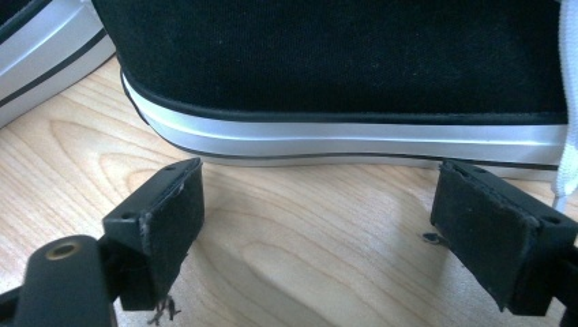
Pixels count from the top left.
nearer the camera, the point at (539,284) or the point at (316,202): The point at (539,284).
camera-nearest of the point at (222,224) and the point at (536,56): The point at (536,56).
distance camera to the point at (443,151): 93 millimetres.
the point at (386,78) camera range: 80 millimetres.
